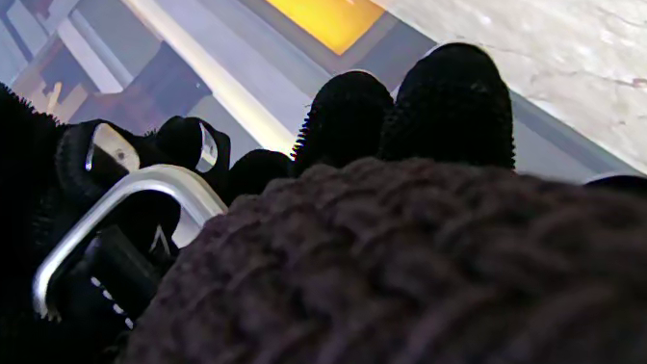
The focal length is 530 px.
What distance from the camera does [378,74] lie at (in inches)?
19.93

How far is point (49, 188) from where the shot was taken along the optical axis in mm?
138

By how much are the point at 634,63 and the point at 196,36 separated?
1.574 ft

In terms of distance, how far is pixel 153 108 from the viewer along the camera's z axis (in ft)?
1.978

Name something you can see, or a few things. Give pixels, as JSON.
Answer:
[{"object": "dark braided belt", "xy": [425, 296]}]

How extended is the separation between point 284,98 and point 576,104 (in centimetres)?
27.3

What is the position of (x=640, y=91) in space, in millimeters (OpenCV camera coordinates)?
(161, -46, 276)

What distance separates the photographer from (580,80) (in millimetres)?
324

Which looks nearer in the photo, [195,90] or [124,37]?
[195,90]

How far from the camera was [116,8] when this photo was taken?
68.9 cm

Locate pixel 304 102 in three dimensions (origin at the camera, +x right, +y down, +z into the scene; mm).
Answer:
(-20, -79, 524)

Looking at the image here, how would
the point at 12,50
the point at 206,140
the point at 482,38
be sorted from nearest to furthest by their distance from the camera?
1. the point at 206,140
2. the point at 482,38
3. the point at 12,50

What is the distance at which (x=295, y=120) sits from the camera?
20.49 inches

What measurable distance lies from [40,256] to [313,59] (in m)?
0.432

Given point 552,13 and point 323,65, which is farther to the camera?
point 323,65

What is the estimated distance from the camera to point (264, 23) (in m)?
0.579

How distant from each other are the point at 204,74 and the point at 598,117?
40.0cm

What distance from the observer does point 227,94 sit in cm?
56.5
